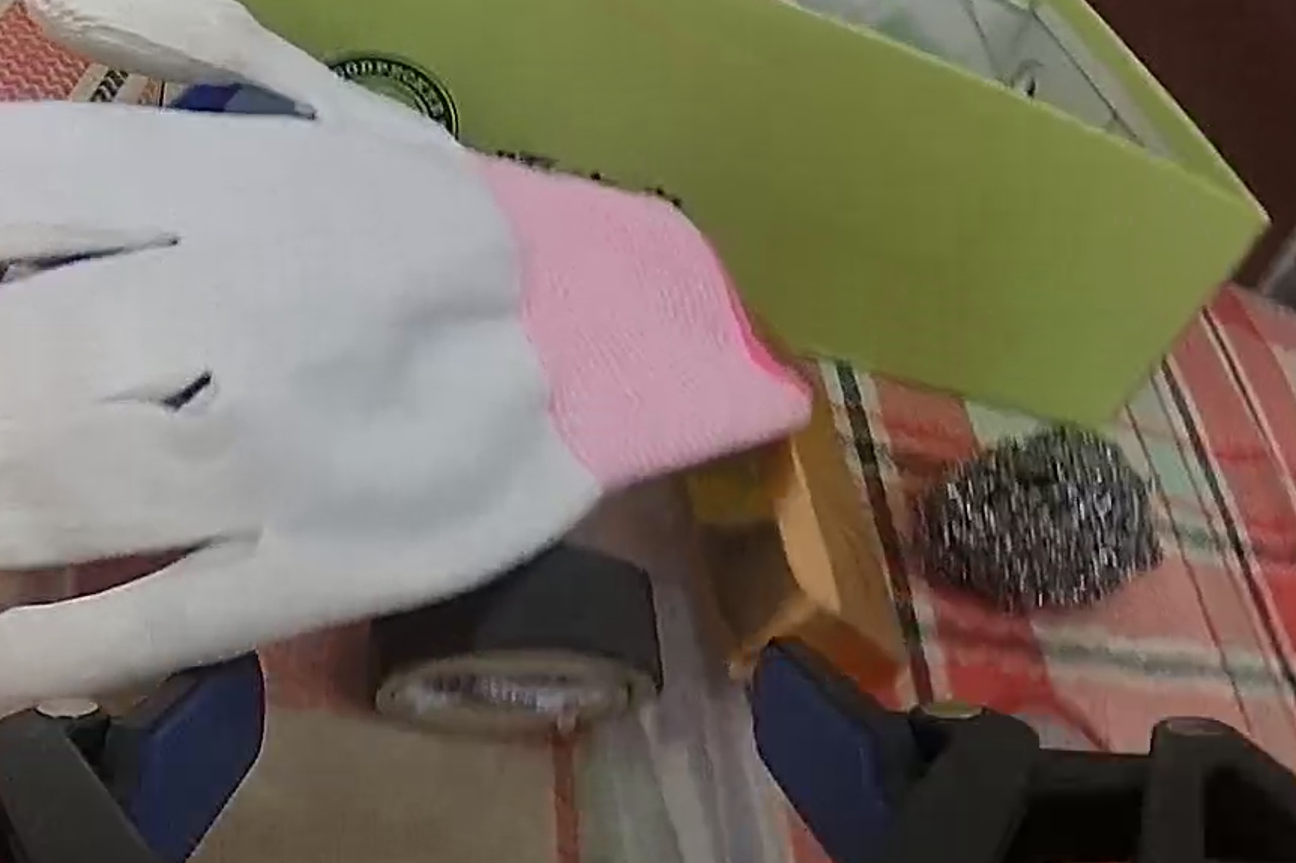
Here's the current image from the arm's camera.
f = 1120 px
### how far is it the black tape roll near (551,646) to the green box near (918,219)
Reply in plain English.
A string stretched from the black tape roll near (551,646) to the green box near (918,219) would measure 14.9 cm.

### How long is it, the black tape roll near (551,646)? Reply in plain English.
Lengthwise, the black tape roll near (551,646) comes in at around 4.3 cm.

